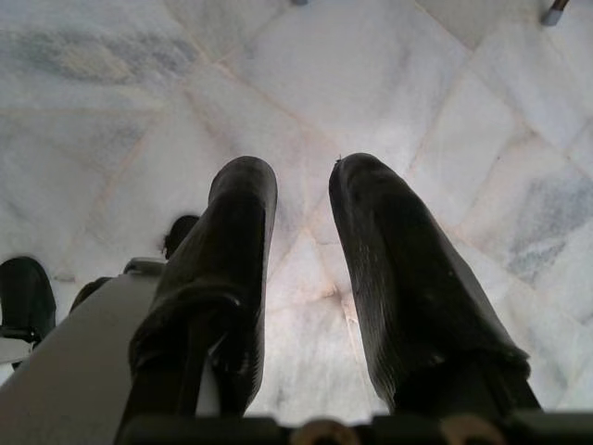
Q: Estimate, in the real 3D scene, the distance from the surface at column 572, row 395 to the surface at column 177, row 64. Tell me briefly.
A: I get 39.1 inches.
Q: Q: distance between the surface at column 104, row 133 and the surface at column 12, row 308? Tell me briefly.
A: Looks like 10.9 inches.
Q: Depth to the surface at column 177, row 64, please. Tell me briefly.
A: I'd estimate 22.9 inches.
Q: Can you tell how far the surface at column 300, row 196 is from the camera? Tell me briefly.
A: 24.7 inches from the camera.
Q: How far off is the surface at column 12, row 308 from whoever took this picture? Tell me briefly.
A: Maybe 20.1 inches.
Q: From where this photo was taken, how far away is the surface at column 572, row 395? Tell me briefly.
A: Maybe 30.7 inches.
